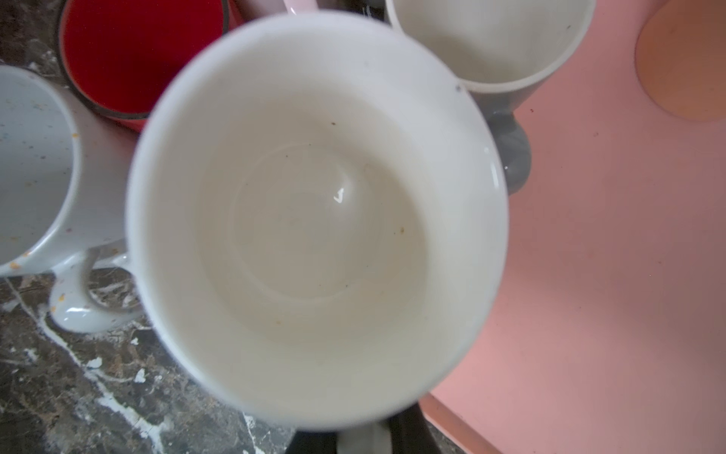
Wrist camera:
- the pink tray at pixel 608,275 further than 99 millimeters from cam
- Yep
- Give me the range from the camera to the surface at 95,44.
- The camera sees the surface at 95,44 at a depth of 135 millimeters.
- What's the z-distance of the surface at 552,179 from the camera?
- The z-distance from the camera to the surface at 552,179 is 189 millimeters.
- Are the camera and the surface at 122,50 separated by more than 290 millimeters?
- Nope
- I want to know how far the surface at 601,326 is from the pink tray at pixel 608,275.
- Between the surface at 601,326 and the pink tray at pixel 608,275, the distance is 34 millimeters.
